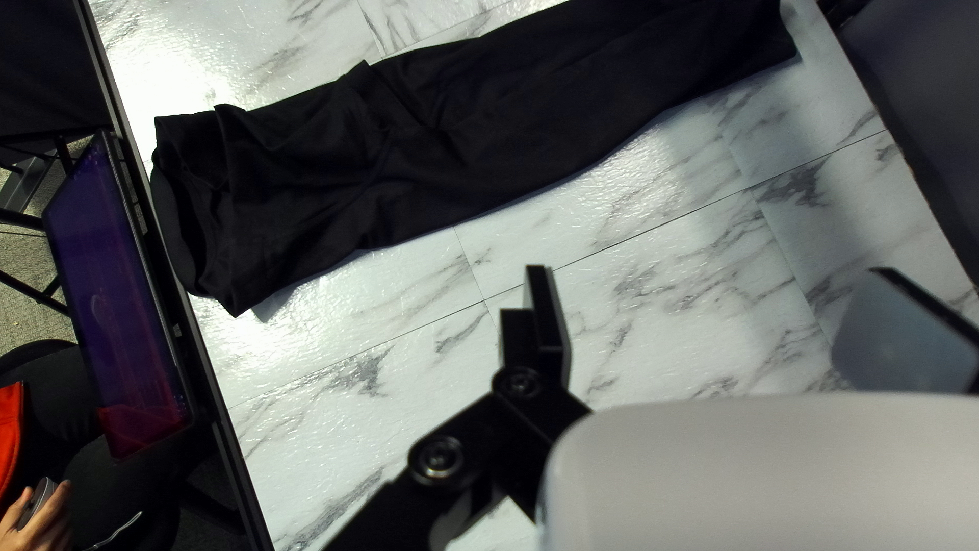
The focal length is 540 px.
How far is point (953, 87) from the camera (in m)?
0.50
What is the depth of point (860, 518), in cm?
6.3
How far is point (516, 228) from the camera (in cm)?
58.7
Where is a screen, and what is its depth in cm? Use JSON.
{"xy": [113, 275], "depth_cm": 63.9}
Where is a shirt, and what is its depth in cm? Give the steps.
Position in the image: (429, 143)
Endpoints: (164, 226), (794, 47)
Apparent size = sqrt((794 - 164)**2 + (226 - 47)**2) = 655 px
True size ~ 70.6 cm
Distance = focal length * true size / apparent size = 540 * 70.6 / 655 = 58.2 cm
